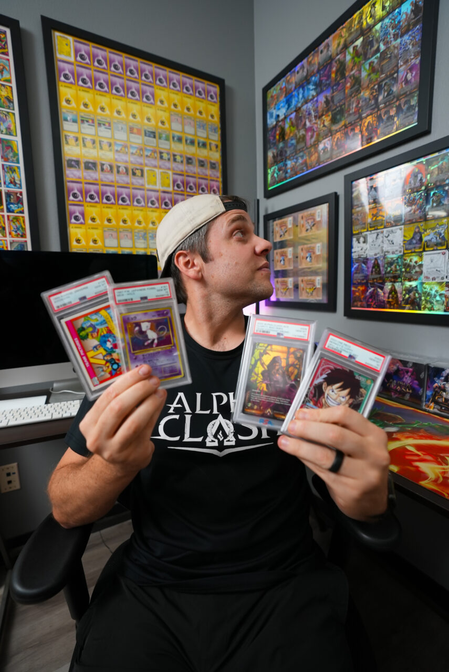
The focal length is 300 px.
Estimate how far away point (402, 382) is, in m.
0.899
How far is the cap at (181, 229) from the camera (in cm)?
64.1
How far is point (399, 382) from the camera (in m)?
0.899
